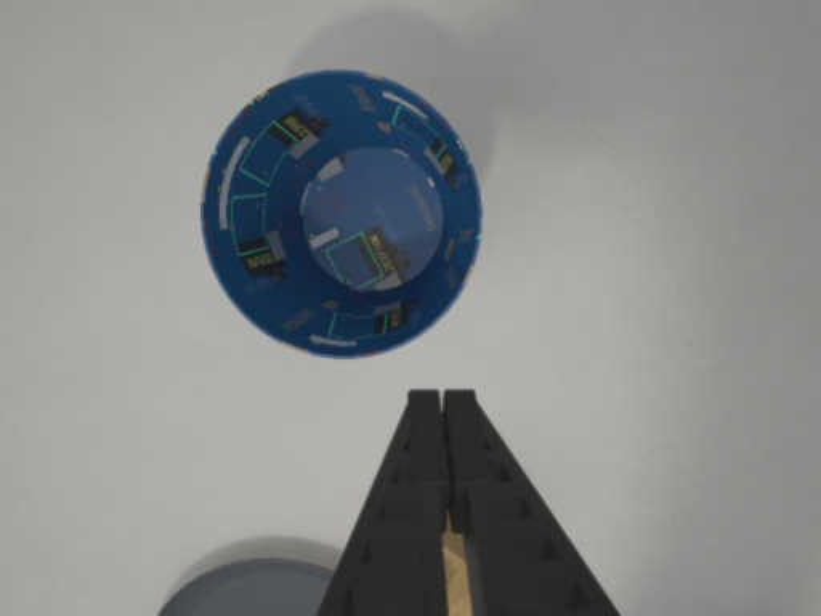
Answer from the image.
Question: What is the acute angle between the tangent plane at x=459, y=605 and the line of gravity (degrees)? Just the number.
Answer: 90

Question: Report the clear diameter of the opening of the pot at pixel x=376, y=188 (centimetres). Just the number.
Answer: 11.9

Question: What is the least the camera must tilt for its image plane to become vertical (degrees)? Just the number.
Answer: 80

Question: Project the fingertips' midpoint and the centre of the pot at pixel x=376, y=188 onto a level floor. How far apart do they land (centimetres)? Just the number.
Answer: 6.3

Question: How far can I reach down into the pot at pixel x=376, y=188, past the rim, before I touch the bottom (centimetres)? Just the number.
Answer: 9.8

